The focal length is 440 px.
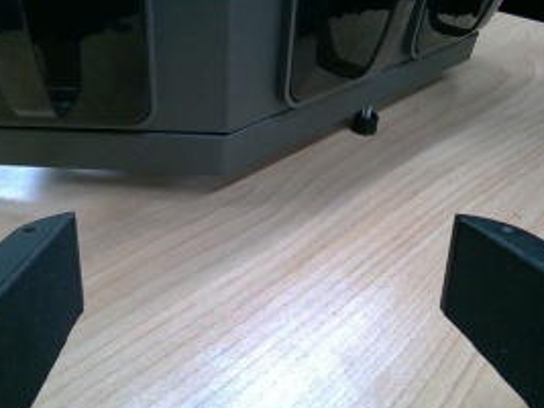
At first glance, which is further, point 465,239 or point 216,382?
point 216,382

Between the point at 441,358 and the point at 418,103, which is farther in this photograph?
the point at 418,103

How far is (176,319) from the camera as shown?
0.500 feet

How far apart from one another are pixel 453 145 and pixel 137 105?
18.8cm

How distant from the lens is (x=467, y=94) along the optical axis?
330 millimetres

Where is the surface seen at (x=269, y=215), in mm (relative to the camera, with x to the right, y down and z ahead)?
(-2, 5, 202)

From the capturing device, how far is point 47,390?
12.6 cm

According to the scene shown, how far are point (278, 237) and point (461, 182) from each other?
4.30 inches

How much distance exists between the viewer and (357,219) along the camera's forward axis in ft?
0.683

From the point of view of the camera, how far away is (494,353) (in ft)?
0.296

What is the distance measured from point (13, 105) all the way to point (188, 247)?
84 millimetres

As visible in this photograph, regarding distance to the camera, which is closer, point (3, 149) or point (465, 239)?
point (465, 239)

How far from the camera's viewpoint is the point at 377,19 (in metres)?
0.188

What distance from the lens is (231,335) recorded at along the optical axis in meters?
0.151

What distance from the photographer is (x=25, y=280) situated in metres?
0.069

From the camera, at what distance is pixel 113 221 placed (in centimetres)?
18.7

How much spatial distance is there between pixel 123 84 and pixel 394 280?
0.129m

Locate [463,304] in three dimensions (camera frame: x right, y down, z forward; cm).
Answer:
(4.0, 2.2, 9.9)

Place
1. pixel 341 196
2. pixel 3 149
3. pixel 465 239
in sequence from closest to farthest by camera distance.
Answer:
pixel 465 239 → pixel 3 149 → pixel 341 196

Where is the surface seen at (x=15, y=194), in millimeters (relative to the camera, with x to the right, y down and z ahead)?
(-119, -4, 193)

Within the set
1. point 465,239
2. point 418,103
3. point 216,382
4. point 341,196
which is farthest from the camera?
point 418,103

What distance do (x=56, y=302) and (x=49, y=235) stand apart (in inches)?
0.52

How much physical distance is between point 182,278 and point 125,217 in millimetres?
44
